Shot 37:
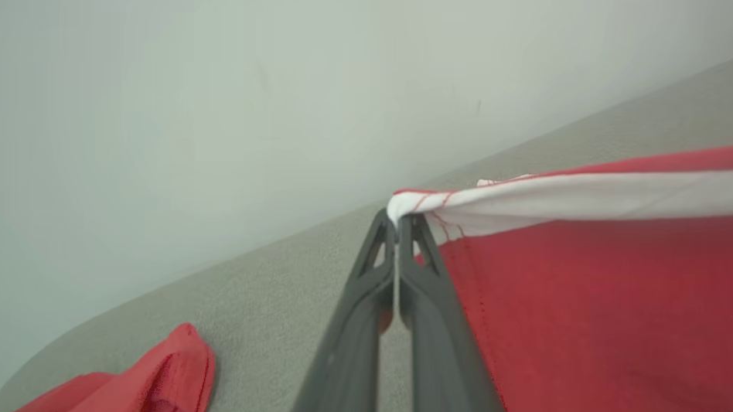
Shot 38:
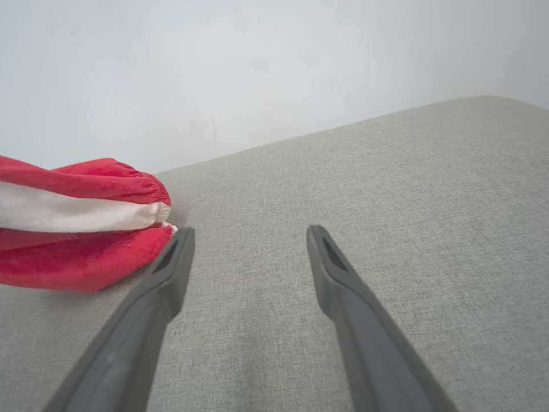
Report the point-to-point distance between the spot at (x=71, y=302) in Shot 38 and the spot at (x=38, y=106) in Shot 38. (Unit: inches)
22.5 in.

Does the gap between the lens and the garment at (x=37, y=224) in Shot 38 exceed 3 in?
Yes.

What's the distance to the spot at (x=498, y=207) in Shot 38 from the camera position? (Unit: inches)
8.5 in.

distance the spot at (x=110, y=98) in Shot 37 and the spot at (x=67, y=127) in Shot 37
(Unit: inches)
2.5 in.

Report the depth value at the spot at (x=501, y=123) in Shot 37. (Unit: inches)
22.5 in.

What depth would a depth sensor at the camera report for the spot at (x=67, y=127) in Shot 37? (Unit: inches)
18.1 in.

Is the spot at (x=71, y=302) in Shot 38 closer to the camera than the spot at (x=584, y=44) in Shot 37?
Yes.

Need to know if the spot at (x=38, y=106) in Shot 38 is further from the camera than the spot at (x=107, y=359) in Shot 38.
Yes.

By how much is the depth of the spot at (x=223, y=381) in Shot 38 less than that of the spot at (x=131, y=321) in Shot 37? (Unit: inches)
8.6 in.

